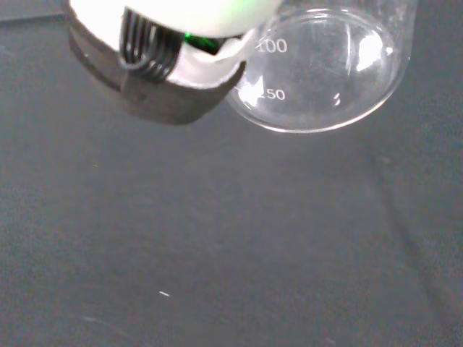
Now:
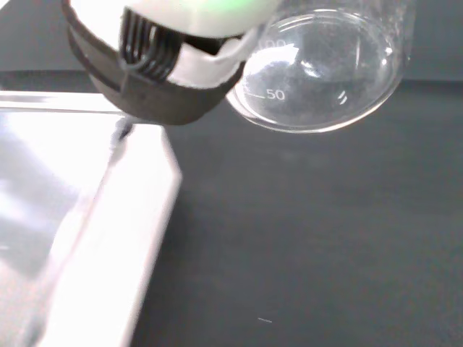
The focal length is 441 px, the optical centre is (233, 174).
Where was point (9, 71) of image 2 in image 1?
out of view
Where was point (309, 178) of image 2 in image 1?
out of view
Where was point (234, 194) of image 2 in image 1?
out of view
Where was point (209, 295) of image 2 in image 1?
out of view
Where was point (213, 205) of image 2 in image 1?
out of view
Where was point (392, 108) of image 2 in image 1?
[34, 29]
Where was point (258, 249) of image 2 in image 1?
out of view
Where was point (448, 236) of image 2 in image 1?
[45, 109]
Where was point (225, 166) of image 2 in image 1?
out of view
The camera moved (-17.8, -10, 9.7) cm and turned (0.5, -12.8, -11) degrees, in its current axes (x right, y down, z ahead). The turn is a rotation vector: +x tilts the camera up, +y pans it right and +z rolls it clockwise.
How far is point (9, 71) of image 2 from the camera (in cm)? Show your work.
Match in image 1: out of view, so can't triangulate
Estimated depth ≈ 40.9 cm
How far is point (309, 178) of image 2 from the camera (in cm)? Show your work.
Match in image 1: out of view, so can't triangulate
Estimated depth ≈ 29.6 cm
